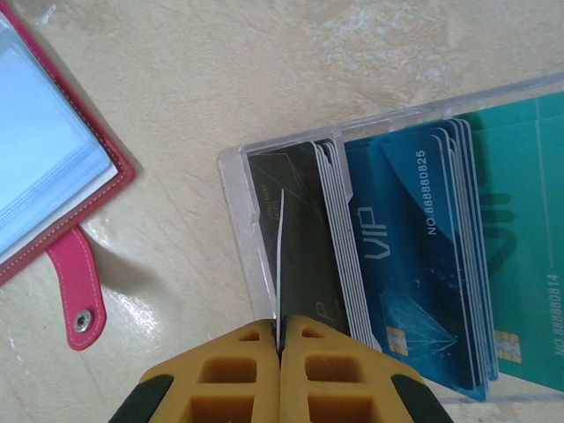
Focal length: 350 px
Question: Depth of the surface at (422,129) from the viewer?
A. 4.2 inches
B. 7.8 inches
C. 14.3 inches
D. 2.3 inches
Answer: A.

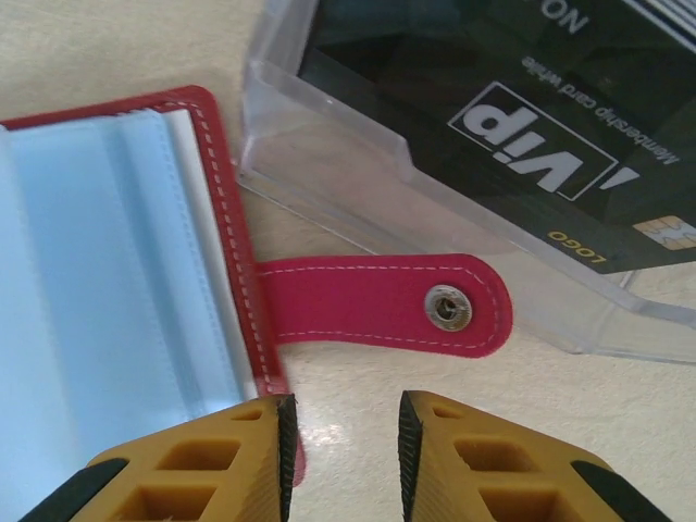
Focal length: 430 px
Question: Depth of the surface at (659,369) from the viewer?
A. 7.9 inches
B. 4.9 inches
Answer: B.

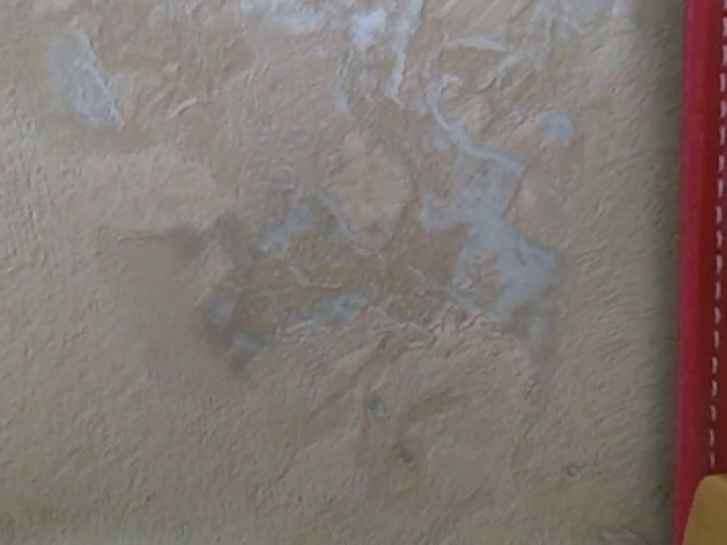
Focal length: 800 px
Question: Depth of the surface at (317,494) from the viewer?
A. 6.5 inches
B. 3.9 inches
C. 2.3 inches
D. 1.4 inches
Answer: B.

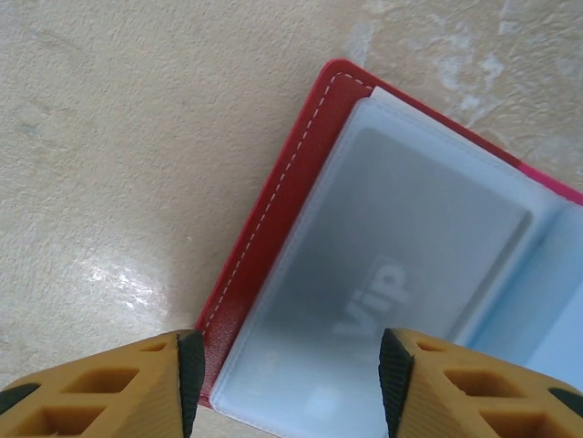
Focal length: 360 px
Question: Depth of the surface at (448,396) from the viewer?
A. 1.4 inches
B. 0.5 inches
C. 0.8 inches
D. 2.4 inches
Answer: D.

